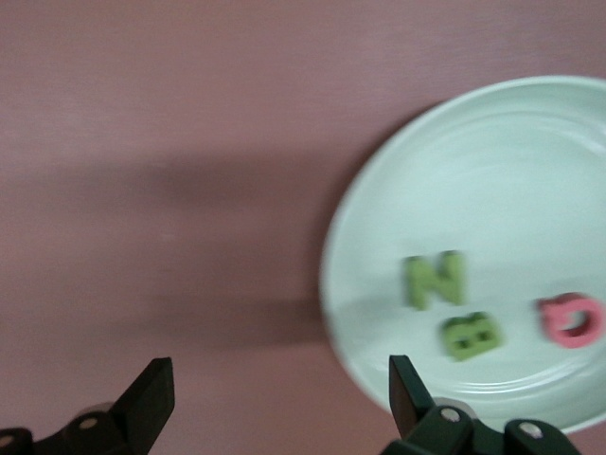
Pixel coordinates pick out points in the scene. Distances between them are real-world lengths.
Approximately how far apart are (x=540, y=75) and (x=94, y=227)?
25.8cm

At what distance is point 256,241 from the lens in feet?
0.70

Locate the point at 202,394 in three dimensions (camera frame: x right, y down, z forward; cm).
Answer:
(-6.9, 11.0, 24.3)

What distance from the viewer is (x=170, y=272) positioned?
22.0 cm

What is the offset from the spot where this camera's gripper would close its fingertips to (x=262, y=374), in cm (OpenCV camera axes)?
(-1.7, 3.5, 7.3)

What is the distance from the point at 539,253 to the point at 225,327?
0.19 metres

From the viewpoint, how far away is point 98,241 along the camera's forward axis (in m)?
0.22

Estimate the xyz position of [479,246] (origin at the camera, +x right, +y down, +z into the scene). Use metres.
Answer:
(0.098, 0.010, 0.205)

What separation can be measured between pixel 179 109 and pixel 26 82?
0.08 meters

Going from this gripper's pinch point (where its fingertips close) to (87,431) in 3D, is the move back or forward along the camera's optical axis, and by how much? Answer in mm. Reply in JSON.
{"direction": "back", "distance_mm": 65}

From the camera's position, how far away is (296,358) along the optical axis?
23.2 cm

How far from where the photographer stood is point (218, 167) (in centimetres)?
20.3

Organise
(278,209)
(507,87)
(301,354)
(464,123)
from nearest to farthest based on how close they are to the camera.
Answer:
(507,87)
(464,123)
(278,209)
(301,354)

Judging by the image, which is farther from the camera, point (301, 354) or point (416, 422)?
point (301, 354)

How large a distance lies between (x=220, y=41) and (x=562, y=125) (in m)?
0.18

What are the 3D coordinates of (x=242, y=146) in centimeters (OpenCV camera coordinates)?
(-3.4, -4.5, 19.9)

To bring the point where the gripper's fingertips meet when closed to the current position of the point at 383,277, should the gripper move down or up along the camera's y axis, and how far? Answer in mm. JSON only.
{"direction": "up", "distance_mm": 32}

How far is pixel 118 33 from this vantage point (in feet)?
0.61

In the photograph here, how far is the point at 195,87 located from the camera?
0.19 m

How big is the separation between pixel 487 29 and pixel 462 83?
0.03m

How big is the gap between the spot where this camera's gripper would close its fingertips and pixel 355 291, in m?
0.06

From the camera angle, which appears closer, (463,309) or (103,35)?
(103,35)

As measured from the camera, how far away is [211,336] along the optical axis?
0.23m

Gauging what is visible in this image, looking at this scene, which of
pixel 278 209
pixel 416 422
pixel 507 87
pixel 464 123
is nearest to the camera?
pixel 416 422

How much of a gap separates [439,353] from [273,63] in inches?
7.50

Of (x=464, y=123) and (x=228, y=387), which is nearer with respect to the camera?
(x=464, y=123)

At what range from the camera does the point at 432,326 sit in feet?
0.71
